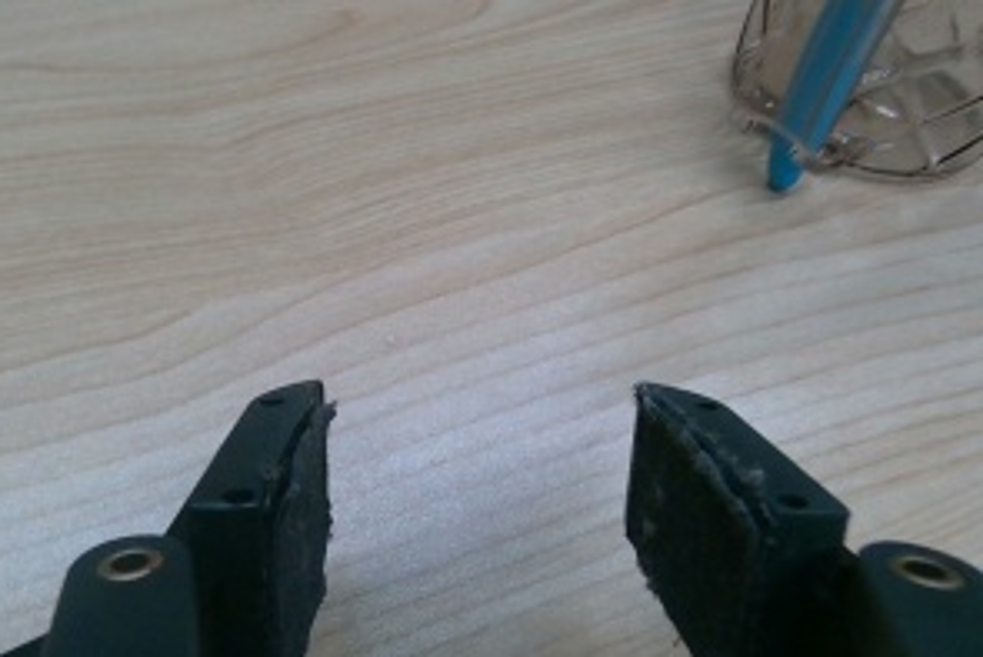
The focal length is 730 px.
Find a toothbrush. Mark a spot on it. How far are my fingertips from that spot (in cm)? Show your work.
Where the fingertips would meet: at (471, 449), depth ≈ 11.4 cm
Toothbrush: at (818, 95), depth ≈ 15.2 cm
Ahead = object depth − fingertip depth = 15.2 − 11.4 = 3.8 cm
Right of the fingertips ≈ 7.7 cm
Down from the fingertips ≈ -7.2 cm
Total distance = √(ahead² + right² + down²) = √(3.8² + 7.7² + (-7.2)²) = 11.2 cm
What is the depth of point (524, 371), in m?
0.144
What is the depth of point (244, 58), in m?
0.192
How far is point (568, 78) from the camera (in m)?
0.198
